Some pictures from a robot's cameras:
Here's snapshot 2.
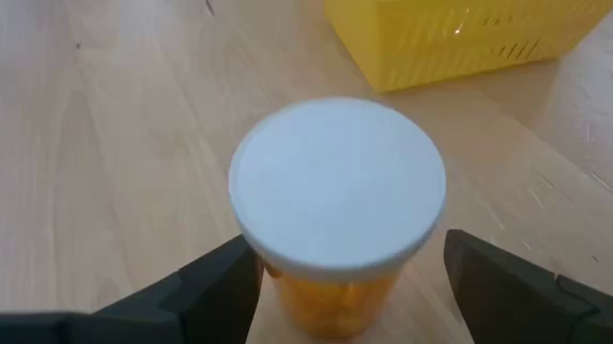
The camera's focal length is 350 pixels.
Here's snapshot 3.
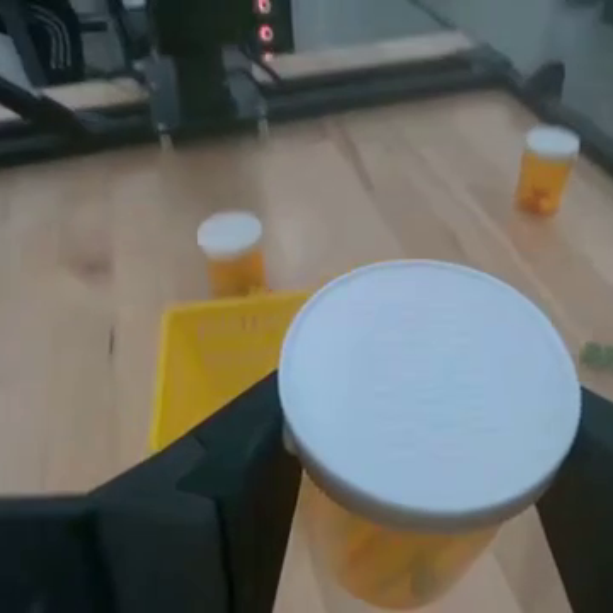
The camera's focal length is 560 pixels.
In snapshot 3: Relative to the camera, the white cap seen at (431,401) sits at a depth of 3 inches.
